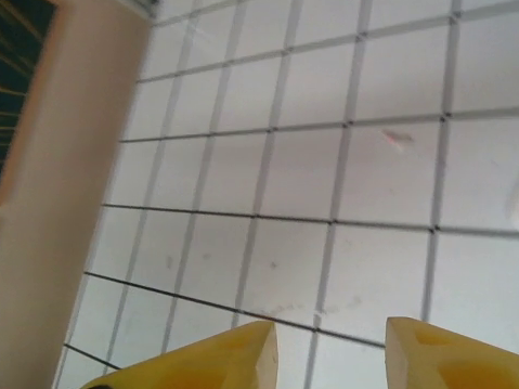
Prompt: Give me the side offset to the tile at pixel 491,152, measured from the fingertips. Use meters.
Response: right: 0.135

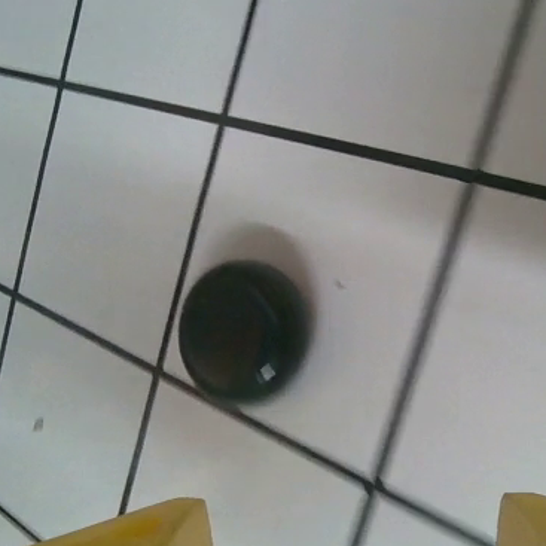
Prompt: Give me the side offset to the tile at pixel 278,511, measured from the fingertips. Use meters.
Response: left: 0.024

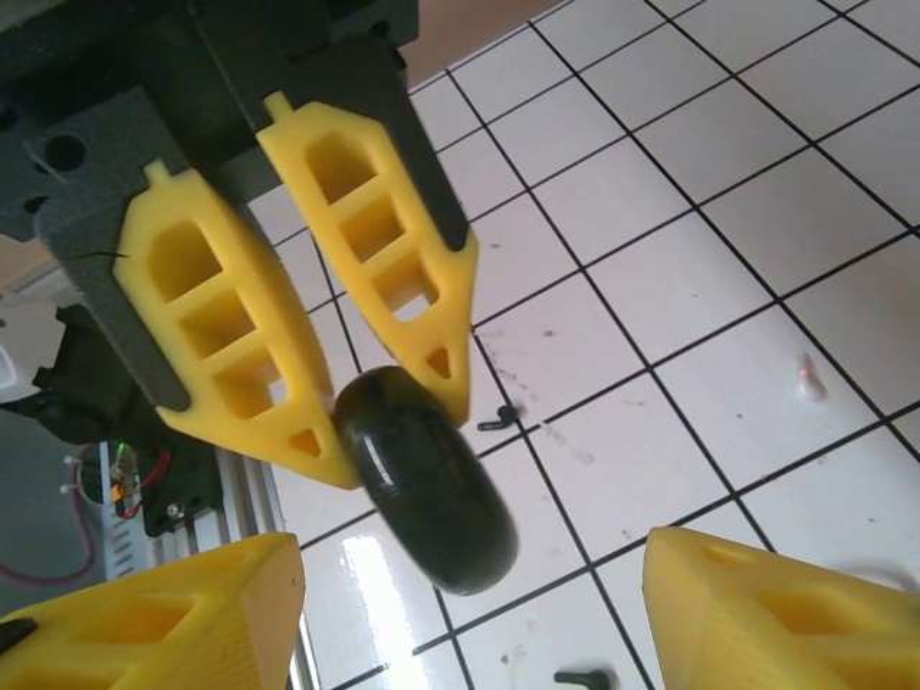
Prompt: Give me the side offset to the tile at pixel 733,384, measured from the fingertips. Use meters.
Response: right: 0.180

